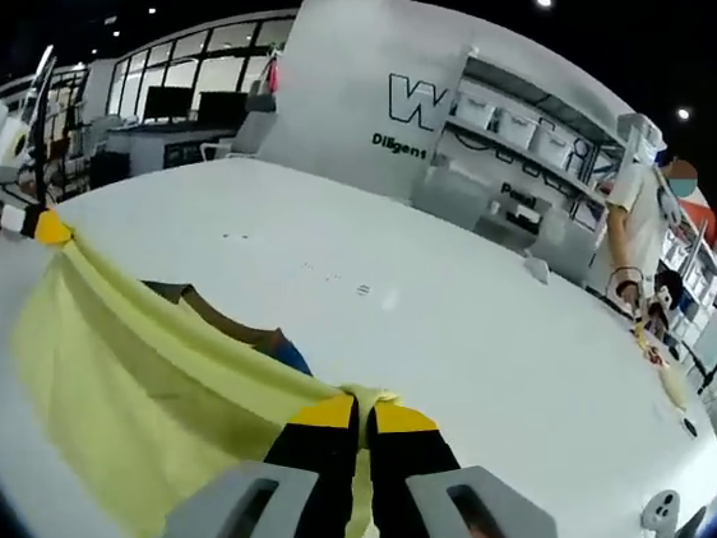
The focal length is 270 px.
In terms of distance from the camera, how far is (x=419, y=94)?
207.2cm

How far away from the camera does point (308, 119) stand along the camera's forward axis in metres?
2.329

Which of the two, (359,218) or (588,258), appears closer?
(359,218)

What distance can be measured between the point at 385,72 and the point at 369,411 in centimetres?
272.3

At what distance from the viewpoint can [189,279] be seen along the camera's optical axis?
272mm

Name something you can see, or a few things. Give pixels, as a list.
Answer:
- person (629, 232)

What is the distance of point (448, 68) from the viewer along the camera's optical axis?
188.4cm

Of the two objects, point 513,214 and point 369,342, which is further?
point 513,214

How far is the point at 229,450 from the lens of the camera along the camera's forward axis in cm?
12.3

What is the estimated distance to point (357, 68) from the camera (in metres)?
2.040

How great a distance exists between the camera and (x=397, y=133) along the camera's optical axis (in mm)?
2273

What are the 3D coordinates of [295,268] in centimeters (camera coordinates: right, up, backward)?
(-8.6, 0.1, -36.0)

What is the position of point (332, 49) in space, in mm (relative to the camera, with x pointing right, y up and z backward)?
(-251, 2140, -1963)

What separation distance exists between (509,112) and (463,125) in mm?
396

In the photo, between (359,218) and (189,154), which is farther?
(189,154)

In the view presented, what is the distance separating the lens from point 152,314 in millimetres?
135

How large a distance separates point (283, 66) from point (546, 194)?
9.400 feet

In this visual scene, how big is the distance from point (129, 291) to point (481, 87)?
2711 millimetres
